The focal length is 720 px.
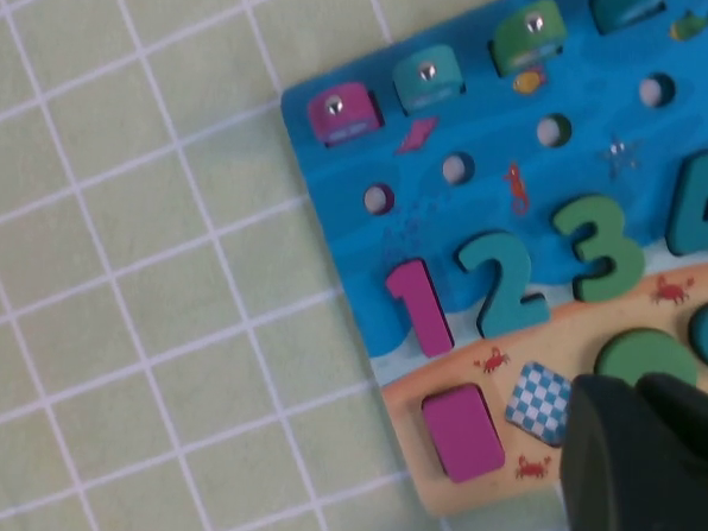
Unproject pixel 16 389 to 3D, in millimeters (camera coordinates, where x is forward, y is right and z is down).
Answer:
(313, -145, 53)

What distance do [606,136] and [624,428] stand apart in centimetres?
19.9

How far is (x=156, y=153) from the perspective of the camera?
30.1 cm

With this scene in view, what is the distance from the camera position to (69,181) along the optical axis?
0.306m

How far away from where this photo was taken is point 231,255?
29.7 cm

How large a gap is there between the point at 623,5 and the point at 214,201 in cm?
16.9

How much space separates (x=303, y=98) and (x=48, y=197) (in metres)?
0.118

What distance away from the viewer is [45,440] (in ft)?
1.023

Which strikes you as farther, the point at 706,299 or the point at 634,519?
the point at 706,299

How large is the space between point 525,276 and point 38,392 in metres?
0.209

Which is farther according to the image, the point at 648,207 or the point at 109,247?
the point at 109,247

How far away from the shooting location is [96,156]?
30.4cm

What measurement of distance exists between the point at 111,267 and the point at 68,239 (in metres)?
0.022

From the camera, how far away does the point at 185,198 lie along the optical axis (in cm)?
29.9

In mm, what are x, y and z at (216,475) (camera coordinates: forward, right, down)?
(302, -57, 88)

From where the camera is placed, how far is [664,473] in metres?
0.081

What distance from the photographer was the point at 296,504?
0.975 ft

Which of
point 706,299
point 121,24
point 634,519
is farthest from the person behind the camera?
point 121,24

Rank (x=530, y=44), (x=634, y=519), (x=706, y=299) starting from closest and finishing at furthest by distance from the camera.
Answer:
(x=634, y=519)
(x=530, y=44)
(x=706, y=299)

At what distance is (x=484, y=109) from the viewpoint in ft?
0.907

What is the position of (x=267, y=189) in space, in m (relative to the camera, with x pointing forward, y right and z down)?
(0.294, -0.035, -0.031)

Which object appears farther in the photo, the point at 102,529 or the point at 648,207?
the point at 102,529

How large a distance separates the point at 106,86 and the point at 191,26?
44 mm
